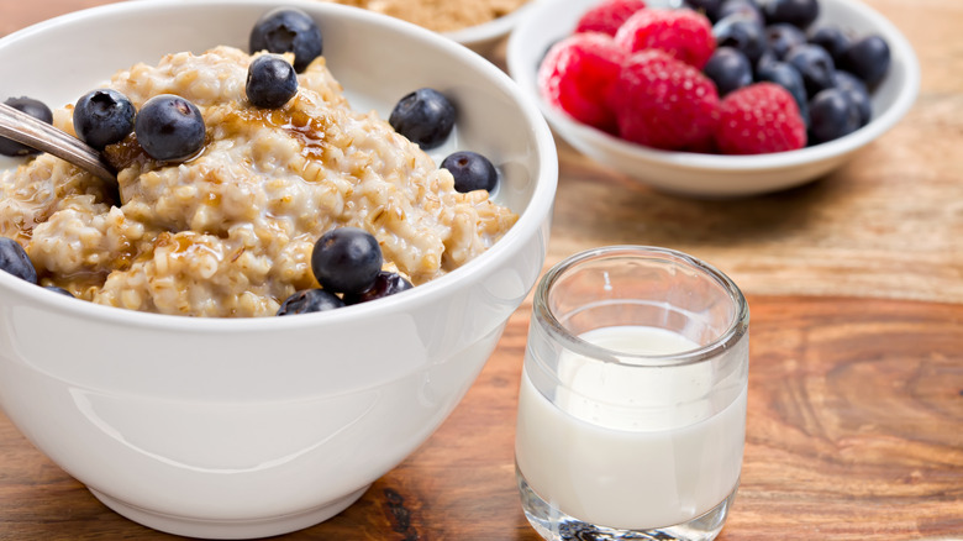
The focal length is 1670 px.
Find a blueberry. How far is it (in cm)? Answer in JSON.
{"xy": [288, 36], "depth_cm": 33.6}
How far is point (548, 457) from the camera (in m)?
0.310
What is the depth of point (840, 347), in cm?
37.6
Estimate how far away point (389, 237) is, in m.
0.292
